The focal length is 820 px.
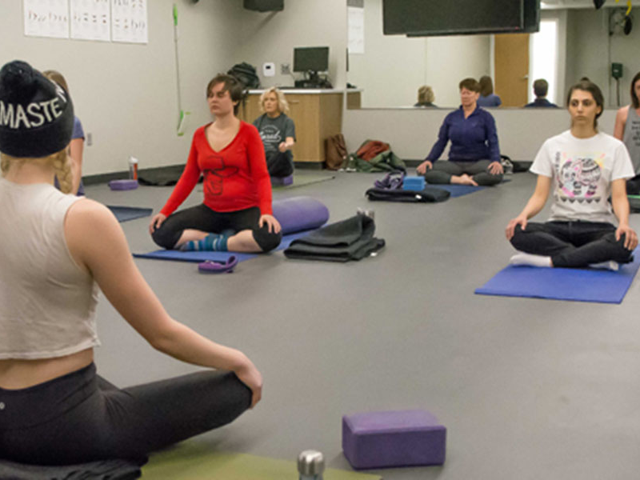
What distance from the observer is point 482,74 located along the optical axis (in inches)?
389

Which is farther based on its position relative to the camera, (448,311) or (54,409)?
(448,311)

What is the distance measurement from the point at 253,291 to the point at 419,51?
6.94 metres

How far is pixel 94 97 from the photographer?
8.18 metres

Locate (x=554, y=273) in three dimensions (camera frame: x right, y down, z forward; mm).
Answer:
(1119, 158, 3909)

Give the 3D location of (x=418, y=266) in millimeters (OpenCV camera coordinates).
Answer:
(504, 138, 4227)

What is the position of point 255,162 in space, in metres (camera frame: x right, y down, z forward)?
(-0.34, -0.42, 4.42)

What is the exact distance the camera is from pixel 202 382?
1.90 m

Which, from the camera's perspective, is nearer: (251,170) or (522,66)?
(251,170)

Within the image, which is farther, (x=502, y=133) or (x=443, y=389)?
(x=502, y=133)

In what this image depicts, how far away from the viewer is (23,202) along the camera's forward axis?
5.20 feet

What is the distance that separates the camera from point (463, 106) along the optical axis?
746 cm

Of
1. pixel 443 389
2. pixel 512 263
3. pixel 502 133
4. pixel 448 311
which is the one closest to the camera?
pixel 443 389

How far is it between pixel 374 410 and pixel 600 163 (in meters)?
2.11

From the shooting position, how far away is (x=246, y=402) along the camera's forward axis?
1968mm

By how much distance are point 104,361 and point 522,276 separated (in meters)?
2.01

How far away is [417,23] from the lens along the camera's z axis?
798 cm

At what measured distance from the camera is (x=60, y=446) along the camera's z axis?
166cm

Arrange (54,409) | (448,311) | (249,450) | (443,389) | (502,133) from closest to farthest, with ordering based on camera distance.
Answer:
(54,409) < (249,450) < (443,389) < (448,311) < (502,133)

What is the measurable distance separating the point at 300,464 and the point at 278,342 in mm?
1428

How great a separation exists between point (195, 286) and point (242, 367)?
202 centimetres

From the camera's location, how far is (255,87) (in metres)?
10.1

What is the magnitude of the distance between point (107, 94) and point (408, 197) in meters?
3.52
